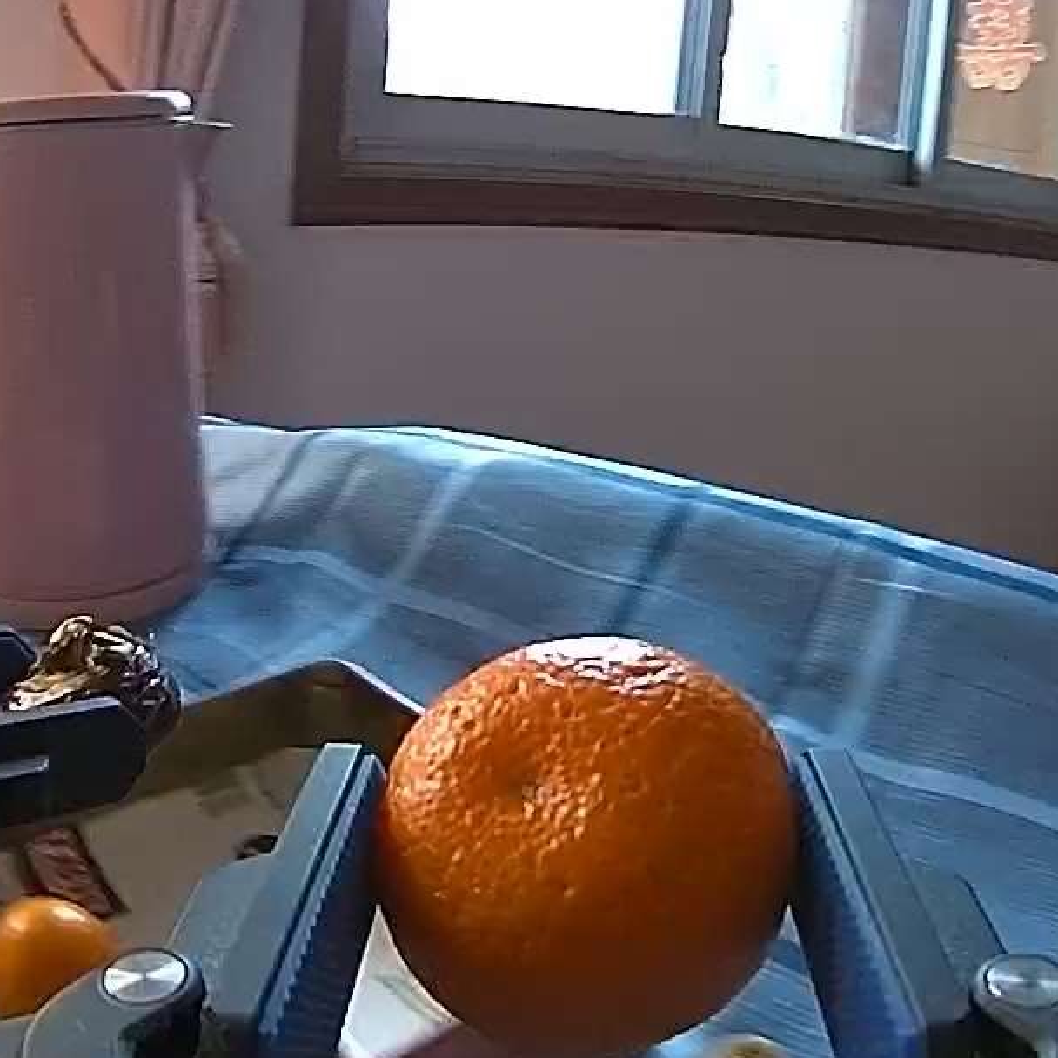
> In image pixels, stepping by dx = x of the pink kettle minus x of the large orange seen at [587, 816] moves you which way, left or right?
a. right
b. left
b
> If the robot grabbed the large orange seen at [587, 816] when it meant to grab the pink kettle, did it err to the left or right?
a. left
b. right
b
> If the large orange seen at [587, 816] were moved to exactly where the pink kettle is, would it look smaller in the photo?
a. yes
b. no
a
